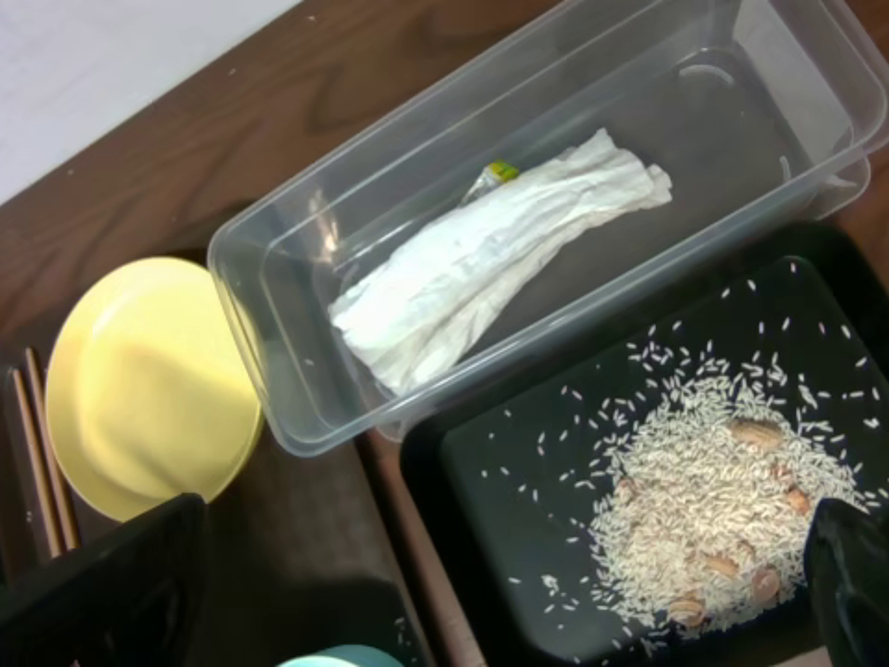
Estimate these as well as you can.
**How far in front of the tool tip does the white napkin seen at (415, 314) sit along the gripper's pointing direction, ignoring sideways offset (centimeters)? Roughly is fine.**
25

**The white napkin is on the left or the right of the end effector?**
left

**How much more forward travel do the fingers need to be level with the black tray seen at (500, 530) (centimeters)? Roughly is fine.**
21

